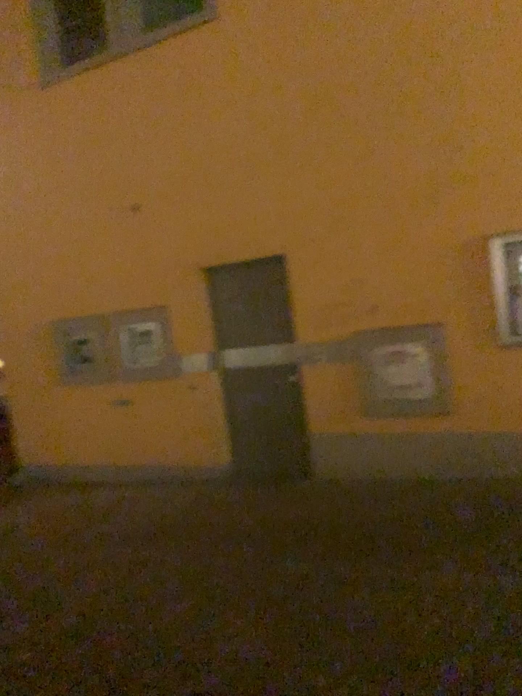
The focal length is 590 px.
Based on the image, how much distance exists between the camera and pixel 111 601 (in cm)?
345

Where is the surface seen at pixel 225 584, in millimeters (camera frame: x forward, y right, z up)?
(3455, -200, -1434)

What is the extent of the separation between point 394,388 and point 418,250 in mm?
1115

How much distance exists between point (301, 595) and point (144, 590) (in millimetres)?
999

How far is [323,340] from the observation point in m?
4.99

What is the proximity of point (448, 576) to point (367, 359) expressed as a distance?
201 cm

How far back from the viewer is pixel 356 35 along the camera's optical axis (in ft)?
15.0

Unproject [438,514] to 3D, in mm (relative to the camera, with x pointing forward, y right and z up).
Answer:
(3990, 1207, -1177)

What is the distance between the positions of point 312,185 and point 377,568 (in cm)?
301

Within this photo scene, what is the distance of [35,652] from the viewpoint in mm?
2979

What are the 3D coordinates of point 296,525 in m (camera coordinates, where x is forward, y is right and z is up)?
(4.22, 0.26, -1.32)

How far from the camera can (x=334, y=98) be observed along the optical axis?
185 inches

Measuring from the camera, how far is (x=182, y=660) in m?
2.72

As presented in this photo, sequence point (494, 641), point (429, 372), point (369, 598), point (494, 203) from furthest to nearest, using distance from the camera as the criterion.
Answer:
point (429, 372)
point (494, 203)
point (369, 598)
point (494, 641)

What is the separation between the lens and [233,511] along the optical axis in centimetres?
474

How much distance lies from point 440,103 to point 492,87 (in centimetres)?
36

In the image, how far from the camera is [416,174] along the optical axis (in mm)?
4480

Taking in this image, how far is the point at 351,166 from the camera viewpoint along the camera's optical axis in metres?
4.70

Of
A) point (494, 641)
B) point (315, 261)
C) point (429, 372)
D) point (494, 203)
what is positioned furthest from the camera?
point (315, 261)

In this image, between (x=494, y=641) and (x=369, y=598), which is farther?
(x=369, y=598)

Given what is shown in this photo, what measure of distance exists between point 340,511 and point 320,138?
9.65ft

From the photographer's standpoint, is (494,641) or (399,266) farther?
(399,266)

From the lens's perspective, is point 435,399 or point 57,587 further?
point 435,399
